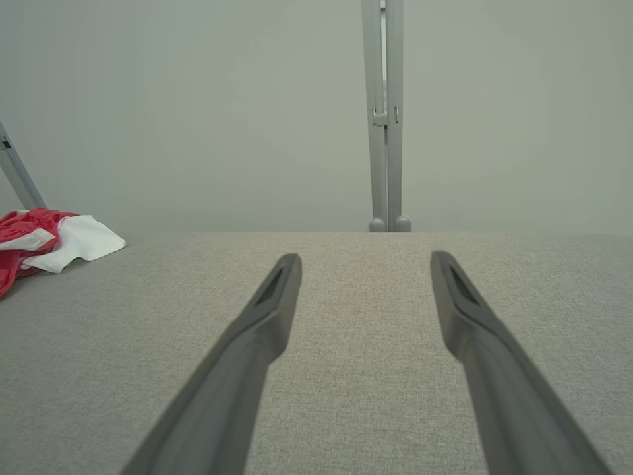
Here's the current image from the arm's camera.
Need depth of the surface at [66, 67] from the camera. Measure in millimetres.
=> 750 mm.
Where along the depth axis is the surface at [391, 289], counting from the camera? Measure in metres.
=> 0.338 m.
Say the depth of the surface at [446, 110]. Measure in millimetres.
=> 620 mm.
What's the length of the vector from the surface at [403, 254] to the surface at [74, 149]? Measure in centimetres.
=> 86.9 cm.
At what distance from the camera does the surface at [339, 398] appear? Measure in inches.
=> 9.4 in.
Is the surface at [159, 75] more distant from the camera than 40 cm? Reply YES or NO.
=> YES.
